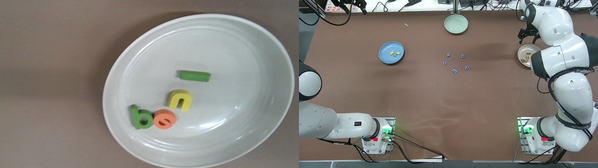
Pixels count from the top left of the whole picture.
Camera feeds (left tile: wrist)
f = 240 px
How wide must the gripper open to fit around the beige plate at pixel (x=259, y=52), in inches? 7.7in
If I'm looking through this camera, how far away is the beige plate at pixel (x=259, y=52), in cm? 23.8cm
